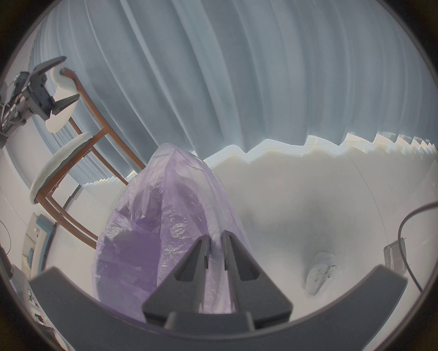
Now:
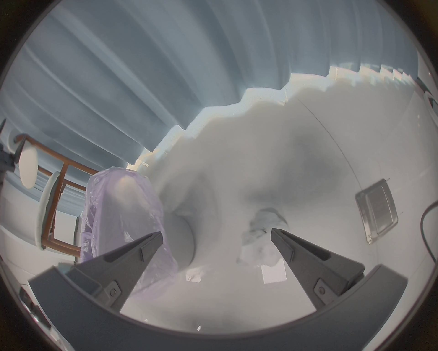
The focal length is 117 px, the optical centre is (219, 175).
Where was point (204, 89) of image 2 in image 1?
[278, 123]
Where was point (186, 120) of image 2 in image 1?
[250, 143]
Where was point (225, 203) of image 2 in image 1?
[287, 236]
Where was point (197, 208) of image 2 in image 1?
[254, 235]
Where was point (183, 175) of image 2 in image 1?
[238, 196]
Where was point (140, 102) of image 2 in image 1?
[212, 109]
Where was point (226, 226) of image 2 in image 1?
[285, 259]
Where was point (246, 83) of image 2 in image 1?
[312, 131]
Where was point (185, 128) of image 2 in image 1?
[246, 151]
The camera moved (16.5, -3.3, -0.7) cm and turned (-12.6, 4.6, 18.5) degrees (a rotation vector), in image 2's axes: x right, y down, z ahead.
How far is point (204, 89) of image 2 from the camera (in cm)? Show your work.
Match in image 1: (278, 123)
Lens distortion: too large to triangulate
Estimated depth ~ 37.2 cm
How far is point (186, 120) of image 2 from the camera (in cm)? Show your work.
Match in image 1: (250, 143)
Lens distortion: too large to triangulate
Estimated depth ~ 45.1 cm
